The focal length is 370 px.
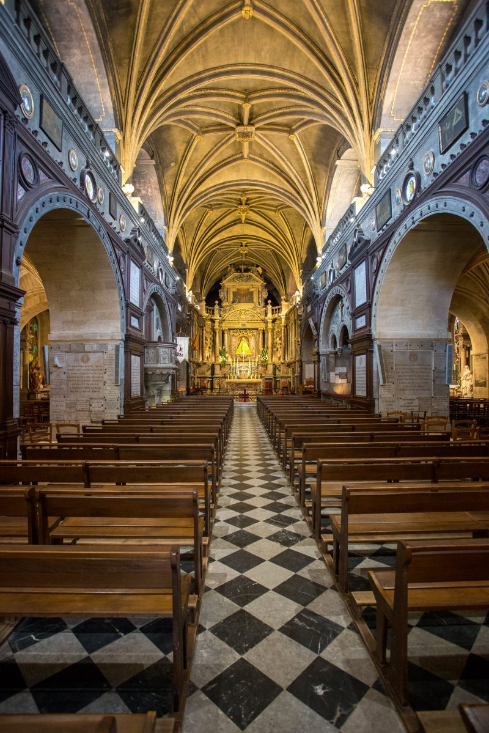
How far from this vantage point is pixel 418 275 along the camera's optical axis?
9672 millimetres

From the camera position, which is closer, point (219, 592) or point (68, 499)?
point (68, 499)

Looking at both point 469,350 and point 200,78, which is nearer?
point 200,78

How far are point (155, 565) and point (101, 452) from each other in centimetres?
331

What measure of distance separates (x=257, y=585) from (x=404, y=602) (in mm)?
1667

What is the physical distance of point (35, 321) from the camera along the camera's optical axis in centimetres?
2316

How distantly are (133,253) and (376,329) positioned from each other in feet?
25.6

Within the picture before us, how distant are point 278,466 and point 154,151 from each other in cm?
1349

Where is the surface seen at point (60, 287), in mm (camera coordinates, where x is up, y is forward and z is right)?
(2147, 9914, -4979)

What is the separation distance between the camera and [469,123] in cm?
601

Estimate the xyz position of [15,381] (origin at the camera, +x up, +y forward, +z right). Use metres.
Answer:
(-0.22, 5.54, -3.46)

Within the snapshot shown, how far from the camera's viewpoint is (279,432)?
25.5 ft

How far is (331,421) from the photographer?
7.20 metres

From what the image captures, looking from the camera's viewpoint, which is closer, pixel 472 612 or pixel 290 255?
pixel 472 612

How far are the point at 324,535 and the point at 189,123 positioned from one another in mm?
15834

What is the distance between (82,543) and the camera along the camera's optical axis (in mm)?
3465

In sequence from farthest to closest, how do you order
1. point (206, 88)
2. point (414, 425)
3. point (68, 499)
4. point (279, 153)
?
1. point (279, 153)
2. point (206, 88)
3. point (414, 425)
4. point (68, 499)

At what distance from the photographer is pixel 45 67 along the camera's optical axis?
6.38 m

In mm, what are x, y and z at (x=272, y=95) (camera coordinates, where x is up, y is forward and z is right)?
(9569, 12969, 1004)

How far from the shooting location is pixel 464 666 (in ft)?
7.26

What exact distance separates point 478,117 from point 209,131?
12.1 m

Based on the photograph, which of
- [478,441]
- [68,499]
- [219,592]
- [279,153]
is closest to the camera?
[68,499]

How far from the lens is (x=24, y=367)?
21375mm
